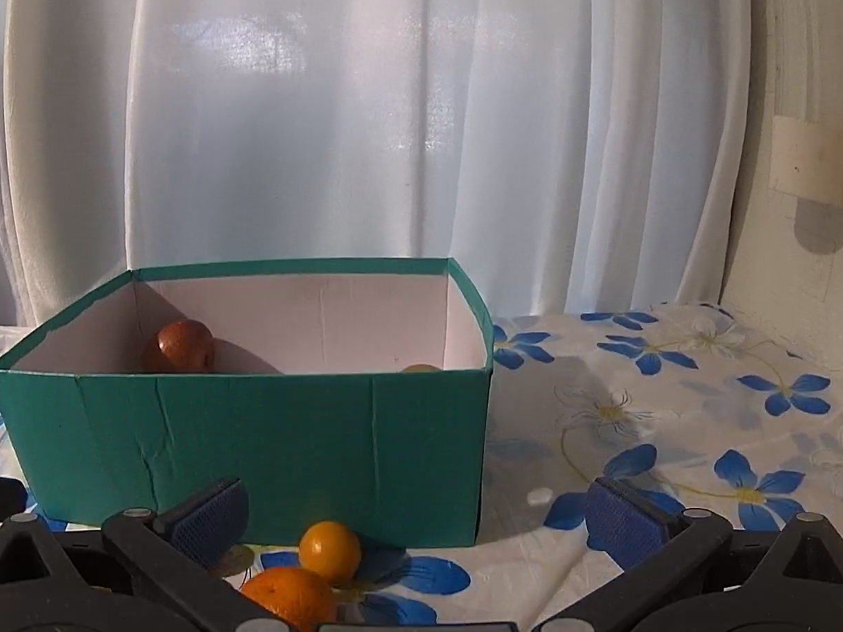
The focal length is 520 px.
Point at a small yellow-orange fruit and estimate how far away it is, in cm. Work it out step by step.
Location: (328, 550)
Edges: (303, 534), (358, 568)
Size in the image = √((358 - 303)² + (568 - 534)²) = 65 px
True size ≈ 3.1 cm
Depth = focal length · true size / size in the image = 520 · 3.1 / 65 = 24.8 cm
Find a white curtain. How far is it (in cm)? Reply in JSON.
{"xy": [339, 84], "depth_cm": 44.7}
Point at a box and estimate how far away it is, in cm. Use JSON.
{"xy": [249, 424], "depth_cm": 22.6}
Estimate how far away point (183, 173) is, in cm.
44.7
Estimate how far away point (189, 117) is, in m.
0.423
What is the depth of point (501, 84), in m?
0.457
